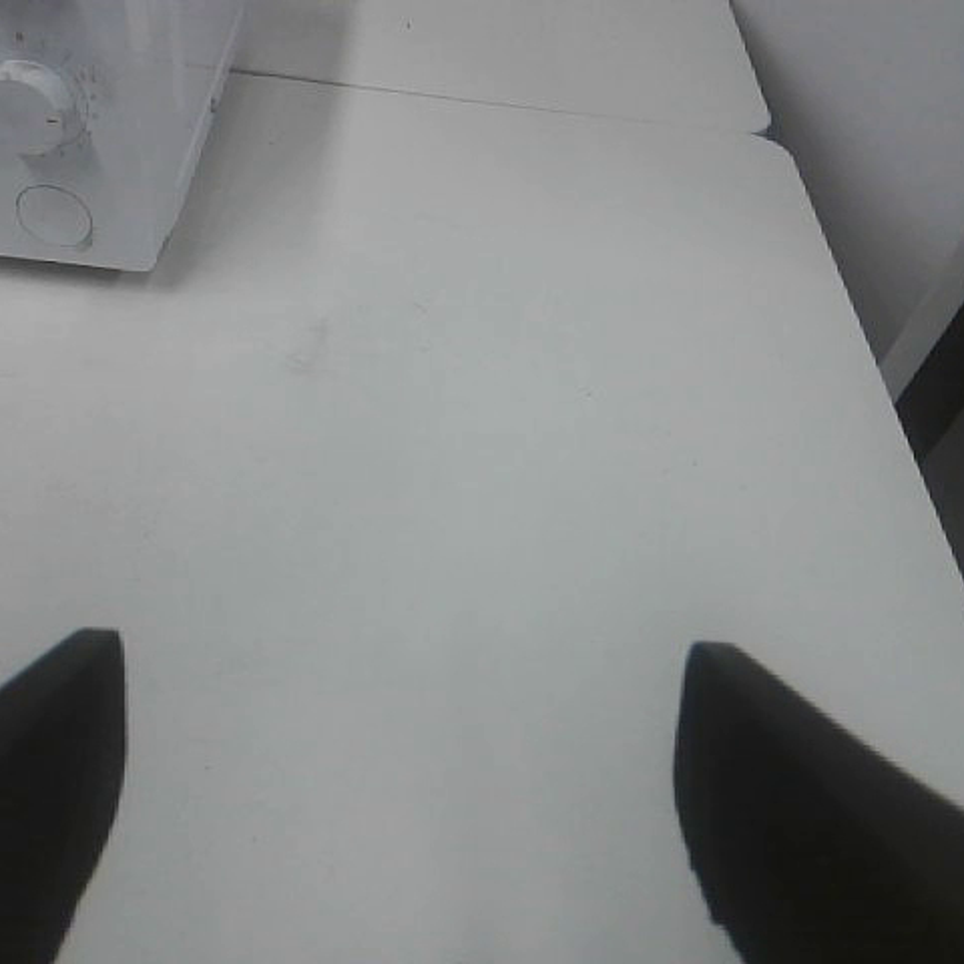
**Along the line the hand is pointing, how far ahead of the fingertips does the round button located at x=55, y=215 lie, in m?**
0.402

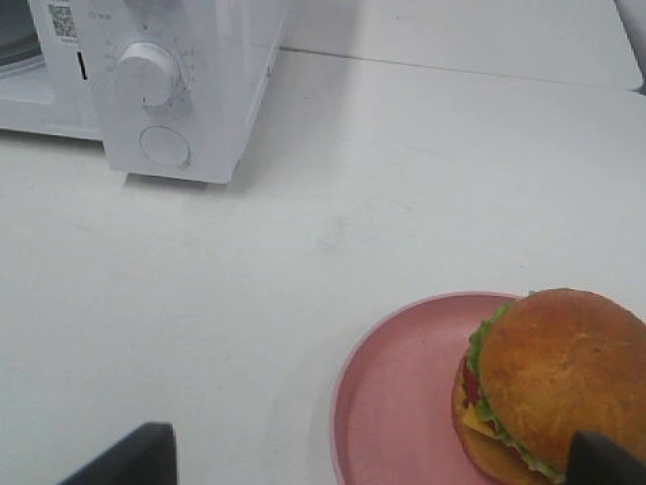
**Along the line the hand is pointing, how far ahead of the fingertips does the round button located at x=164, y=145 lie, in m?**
0.403

